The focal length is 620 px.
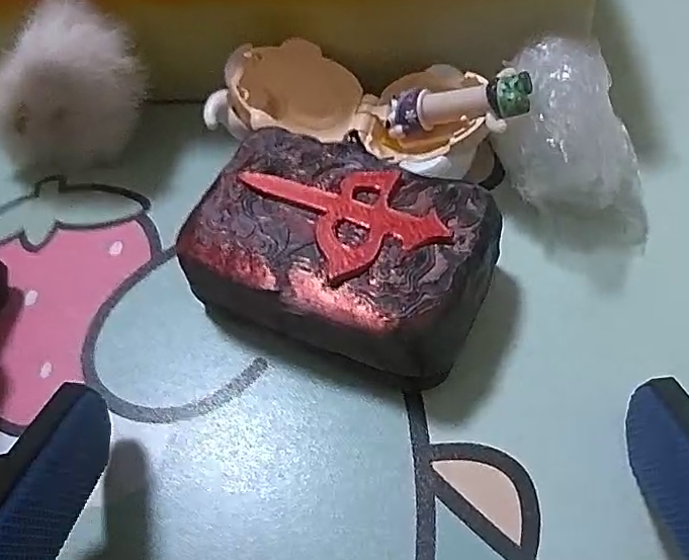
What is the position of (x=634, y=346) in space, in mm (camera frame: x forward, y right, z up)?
(119, 60, -15)

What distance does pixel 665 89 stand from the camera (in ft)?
0.537

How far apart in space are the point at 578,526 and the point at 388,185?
0.238 feet

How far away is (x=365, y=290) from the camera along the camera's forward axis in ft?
0.353

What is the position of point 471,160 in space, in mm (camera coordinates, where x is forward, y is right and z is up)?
(138, 29, 27)

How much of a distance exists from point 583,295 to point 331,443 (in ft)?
0.202

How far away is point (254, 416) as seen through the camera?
0.121 m

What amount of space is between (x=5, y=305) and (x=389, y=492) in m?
0.106

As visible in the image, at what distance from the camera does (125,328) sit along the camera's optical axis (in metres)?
0.137

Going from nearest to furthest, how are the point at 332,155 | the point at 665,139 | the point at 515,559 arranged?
the point at 515,559, the point at 332,155, the point at 665,139

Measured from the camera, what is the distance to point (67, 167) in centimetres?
16.9

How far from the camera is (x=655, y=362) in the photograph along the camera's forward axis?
11.7 centimetres

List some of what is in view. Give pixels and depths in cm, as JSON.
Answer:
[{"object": "dark red case", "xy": [343, 255], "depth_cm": 11.0}]

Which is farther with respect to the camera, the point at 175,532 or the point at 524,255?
the point at 524,255

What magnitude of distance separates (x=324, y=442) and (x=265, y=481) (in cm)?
1.4

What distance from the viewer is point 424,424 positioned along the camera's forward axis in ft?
0.381

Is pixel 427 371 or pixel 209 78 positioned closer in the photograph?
pixel 427 371

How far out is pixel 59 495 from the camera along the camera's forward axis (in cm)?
9.0
